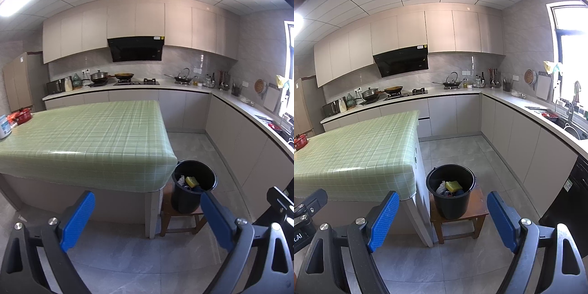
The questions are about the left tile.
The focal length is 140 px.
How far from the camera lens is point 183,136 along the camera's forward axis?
2242 mm

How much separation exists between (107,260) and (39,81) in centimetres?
291.6

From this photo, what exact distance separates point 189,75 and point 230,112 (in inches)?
45.65

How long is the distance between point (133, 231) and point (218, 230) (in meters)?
1.120

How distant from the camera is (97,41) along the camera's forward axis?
160.8cm

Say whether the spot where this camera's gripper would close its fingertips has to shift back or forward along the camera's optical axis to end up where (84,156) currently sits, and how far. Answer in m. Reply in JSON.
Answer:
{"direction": "forward", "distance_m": 0.324}

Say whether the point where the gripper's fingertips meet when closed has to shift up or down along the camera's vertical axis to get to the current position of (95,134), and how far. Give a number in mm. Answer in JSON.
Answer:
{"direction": "up", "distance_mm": 98}

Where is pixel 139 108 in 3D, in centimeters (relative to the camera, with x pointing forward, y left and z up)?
(84.9, 4.9, 24.4)

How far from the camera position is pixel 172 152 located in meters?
0.485

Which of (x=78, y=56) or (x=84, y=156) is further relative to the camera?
(x=78, y=56)

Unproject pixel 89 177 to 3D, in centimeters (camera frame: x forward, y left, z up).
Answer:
(46.8, 21.2, -11.0)

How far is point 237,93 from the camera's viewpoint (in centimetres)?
184.9

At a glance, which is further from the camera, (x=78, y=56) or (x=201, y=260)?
(x=78, y=56)

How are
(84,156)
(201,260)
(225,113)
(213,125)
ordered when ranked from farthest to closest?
1. (213,125)
2. (225,113)
3. (201,260)
4. (84,156)

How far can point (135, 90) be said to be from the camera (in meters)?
1.926

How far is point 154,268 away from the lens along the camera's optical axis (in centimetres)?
72.1

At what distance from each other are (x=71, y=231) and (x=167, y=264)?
1.073 metres

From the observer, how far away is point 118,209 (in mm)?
914

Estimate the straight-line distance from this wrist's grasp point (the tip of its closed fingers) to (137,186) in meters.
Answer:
0.378

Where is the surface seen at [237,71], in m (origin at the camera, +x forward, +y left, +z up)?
(1.767, -1.578, 1.343)

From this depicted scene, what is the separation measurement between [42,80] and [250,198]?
12.069 ft

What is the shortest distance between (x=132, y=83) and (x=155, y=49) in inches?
28.03

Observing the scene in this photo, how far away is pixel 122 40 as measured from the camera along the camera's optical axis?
165.9cm

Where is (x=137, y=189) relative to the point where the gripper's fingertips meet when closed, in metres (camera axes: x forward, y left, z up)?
(0.369, 0.034, -0.114)

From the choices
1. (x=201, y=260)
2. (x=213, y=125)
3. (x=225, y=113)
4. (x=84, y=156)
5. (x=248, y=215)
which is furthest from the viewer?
(x=213, y=125)

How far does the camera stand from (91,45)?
5.392 ft
